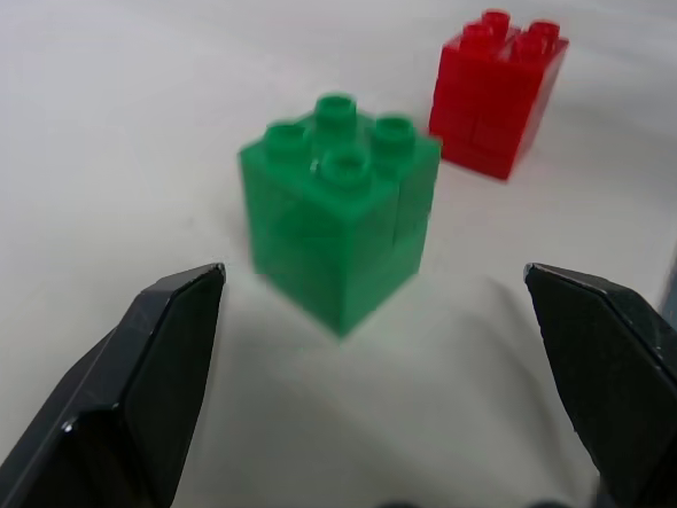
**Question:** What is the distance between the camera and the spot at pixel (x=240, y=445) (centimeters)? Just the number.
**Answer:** 8.8

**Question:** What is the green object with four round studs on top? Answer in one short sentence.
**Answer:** It is a toy building block.

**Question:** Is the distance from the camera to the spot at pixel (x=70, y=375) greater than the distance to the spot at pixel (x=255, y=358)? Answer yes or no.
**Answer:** no

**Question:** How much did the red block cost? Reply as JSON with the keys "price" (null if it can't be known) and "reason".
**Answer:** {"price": null, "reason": "The photo doesn't show what the block cost."}

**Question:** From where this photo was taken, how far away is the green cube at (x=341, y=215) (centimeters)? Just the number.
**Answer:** 8.6

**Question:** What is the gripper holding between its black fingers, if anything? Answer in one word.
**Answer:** Nothing

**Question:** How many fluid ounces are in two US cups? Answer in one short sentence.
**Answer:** Two US cups contain 16 US fluid ounces.

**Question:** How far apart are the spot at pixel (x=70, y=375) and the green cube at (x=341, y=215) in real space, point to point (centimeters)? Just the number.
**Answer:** 5.1

